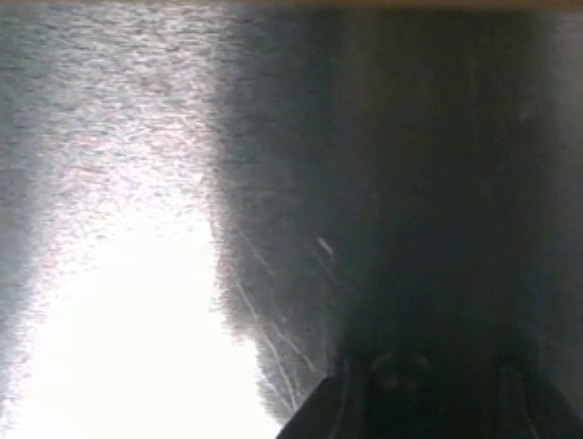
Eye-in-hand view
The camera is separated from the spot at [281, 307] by 0.097m.
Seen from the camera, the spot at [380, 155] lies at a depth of 0.088m.
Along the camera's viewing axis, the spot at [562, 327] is 0.092m out.
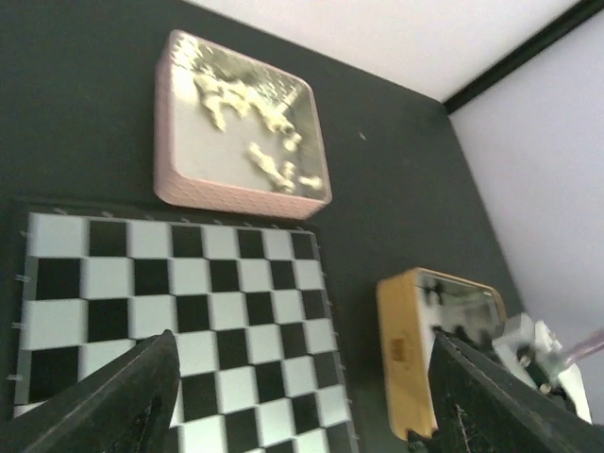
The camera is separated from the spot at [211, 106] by 0.402m.
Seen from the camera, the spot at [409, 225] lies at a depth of 0.554m.
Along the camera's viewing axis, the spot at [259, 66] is 0.430m out.
